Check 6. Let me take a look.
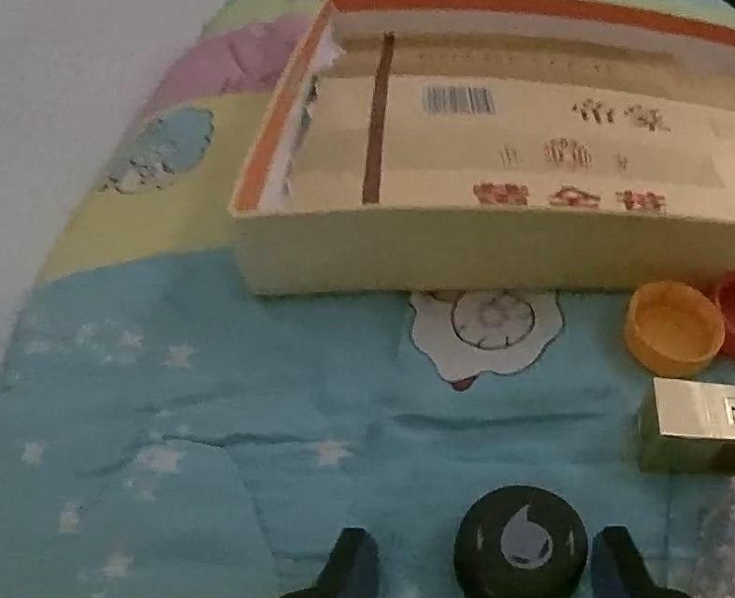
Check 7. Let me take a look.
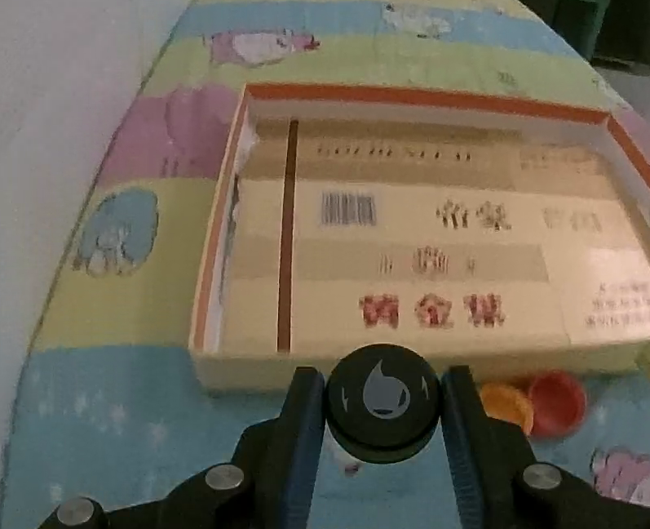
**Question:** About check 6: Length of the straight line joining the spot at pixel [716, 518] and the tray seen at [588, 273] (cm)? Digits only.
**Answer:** 8.5

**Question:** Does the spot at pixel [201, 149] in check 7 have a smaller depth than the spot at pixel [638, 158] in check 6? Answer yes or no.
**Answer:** No.

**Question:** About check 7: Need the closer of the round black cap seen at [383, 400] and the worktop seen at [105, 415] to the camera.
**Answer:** round black cap

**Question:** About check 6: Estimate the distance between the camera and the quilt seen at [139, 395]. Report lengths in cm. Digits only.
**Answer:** 15.9

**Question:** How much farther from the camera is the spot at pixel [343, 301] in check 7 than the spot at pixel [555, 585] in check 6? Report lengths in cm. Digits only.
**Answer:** 14.9

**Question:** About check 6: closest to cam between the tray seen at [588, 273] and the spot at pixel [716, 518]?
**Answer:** spot at pixel [716, 518]

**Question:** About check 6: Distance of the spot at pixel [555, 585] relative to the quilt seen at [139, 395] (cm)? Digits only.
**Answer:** 12.4

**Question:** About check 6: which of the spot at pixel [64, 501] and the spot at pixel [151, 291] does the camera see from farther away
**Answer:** spot at pixel [151, 291]

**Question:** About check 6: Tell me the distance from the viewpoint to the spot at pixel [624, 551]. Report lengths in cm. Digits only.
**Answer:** 9.1

